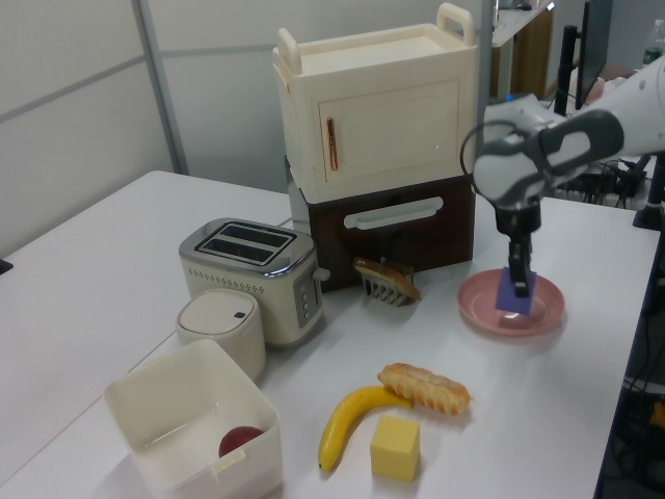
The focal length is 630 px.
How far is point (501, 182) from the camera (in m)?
0.895
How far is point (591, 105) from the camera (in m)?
0.771
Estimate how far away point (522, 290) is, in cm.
111.1
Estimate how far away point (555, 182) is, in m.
0.932
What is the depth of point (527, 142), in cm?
84.4
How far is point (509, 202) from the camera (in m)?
0.917
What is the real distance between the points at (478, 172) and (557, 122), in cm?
14.1
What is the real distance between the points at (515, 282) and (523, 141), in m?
0.317
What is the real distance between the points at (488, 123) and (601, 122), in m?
0.268
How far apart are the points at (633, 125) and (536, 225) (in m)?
0.349
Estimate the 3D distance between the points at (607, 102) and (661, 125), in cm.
6.7
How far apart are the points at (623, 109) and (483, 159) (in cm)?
21.6
